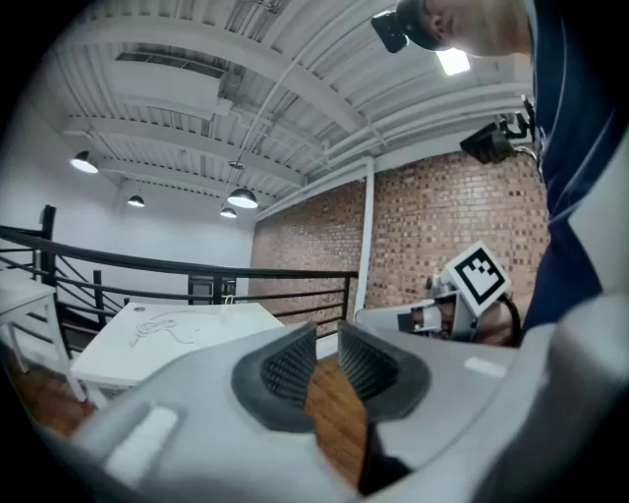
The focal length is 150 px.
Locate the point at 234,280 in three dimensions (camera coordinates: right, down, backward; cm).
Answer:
(-302.0, 110.6, -478.4)

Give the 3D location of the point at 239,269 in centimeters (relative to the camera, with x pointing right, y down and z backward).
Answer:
(-58.8, 14.9, -100.4)

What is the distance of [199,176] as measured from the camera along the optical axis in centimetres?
309.4

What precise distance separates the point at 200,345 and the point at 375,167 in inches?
91.13

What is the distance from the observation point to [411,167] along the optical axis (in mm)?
1417

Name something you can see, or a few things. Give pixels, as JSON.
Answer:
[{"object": "table", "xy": [187, 329]}]

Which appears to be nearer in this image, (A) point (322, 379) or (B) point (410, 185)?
(A) point (322, 379)

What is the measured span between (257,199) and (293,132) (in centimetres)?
305.7

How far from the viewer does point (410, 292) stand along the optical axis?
1330mm

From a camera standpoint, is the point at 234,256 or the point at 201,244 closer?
the point at 201,244

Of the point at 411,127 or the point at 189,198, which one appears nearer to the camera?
the point at 411,127

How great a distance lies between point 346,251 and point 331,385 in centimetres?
158.8

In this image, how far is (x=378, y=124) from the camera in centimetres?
123.7

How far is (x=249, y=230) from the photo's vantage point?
5.36 m

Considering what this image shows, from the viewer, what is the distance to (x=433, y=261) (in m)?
1.19

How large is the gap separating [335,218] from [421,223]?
1.28 m

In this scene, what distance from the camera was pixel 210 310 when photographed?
678mm

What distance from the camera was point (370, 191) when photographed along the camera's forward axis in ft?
5.53
